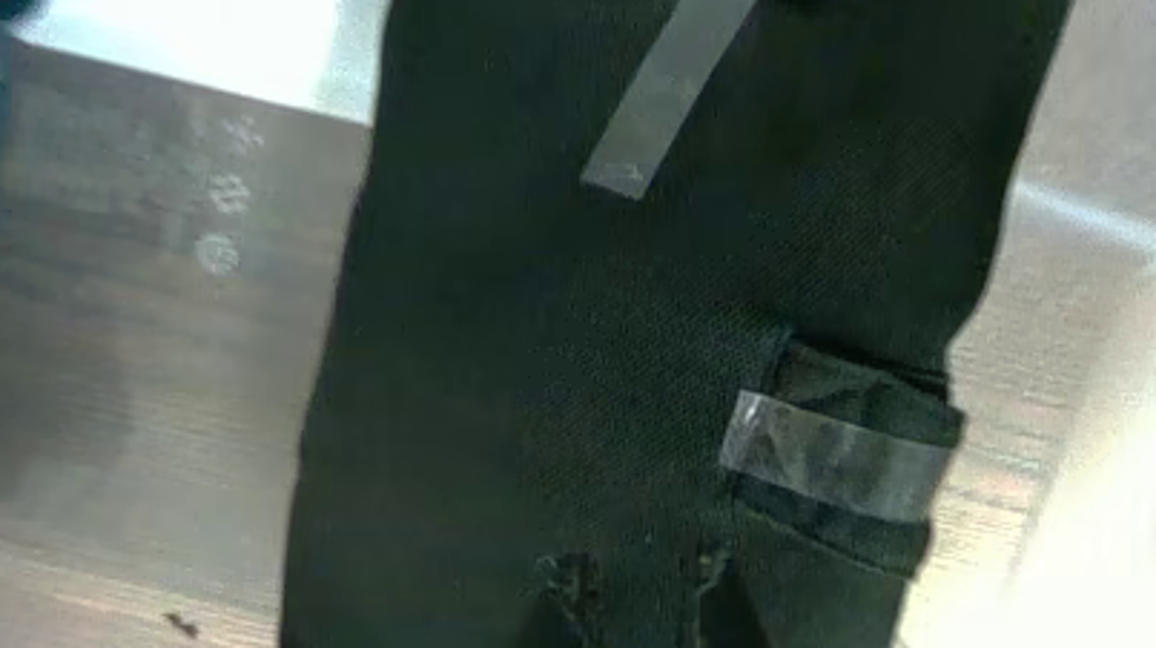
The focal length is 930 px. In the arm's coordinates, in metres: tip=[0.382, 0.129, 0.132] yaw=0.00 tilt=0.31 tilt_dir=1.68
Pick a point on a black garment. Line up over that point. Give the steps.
Black garment: pixel (566, 313)
Where the gripper would land: (614, 412)
Offset right in the picture ≈ -0.009 m
Offset up in the picture ≈ 0.017 m
Picture right, in the arm's axes = (cos(yaw), sin(yaw)) = (cos(0.00), sin(0.00)) = (1.000, 0.000)
Picture up, in the arm's axes = (-sin(yaw), cos(yaw)) = (0.000, 1.000)
Move = offset right * picture right + offset up * picture up = -0.009 * (1.000, 0.000) + 0.017 * (0.000, 1.000) = (-0.009, 0.017) m
New position = tip + move = (0.382, 0.129) + (-0.009, 0.017) = (0.373, 0.146) m
Distance to move = sqrt((-0.009)^2 + 0.017^2) = 0.019 m
Lined up before the move (within 0.02 m)? 0.019 < 0.02, so yes
